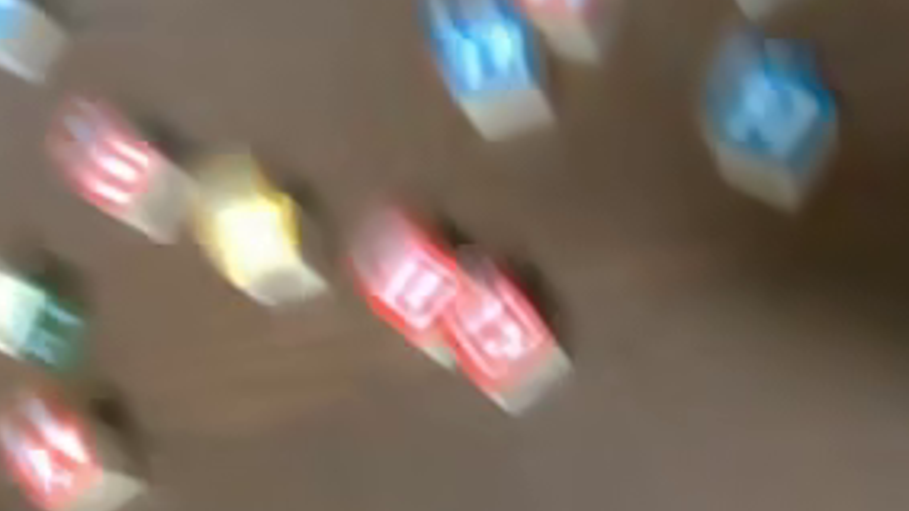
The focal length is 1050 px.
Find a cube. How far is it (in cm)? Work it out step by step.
Position in the image: (480, 40)
Endpoints: (441, 74), (531, 40)
Apparent span = sqrt((531 - 441)**2 + (74 - 40)**2) = 96 px
Physical span ~ 3.6 cm
Distance = focal length * physical span / apparent span = 1050 * 3.6 / 96 = 39.4 cm
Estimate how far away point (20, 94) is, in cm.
50.1
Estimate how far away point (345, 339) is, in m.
0.410
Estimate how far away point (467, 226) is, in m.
0.405
